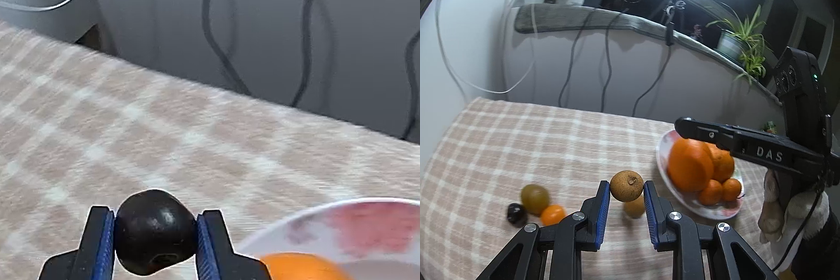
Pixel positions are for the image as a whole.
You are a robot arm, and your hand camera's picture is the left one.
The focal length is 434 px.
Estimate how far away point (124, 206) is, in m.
0.120
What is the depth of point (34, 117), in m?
0.316
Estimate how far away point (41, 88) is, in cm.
33.8
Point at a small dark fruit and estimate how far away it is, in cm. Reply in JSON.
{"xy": [154, 233], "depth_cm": 11.1}
